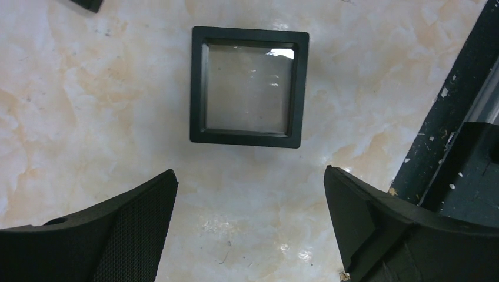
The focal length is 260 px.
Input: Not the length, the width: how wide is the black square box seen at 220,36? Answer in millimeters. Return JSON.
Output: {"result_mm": 69}
